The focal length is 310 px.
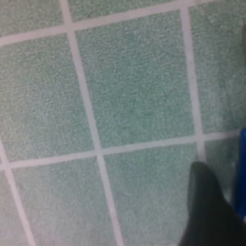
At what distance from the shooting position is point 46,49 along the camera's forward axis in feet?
0.394

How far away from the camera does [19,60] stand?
123 mm

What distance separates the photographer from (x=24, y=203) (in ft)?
0.474

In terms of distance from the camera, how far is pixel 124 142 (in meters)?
0.129

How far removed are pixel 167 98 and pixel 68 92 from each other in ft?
0.130

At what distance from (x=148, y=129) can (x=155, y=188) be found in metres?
0.029

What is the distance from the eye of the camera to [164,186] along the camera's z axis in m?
0.136

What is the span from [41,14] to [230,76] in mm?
74

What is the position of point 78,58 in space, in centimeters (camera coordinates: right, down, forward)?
(-1.7, -2.5, 12.0)

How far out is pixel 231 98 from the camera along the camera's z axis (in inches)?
4.67

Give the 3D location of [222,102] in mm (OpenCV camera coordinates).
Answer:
(39, -8, 120)

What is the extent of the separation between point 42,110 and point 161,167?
5.5cm

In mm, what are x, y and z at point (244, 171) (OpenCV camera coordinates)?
(44, 17, 111)

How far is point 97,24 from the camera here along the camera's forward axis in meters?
0.115

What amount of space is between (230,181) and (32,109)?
8.8 centimetres

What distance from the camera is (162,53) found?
4.57 inches

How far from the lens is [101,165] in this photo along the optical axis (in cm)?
13.4
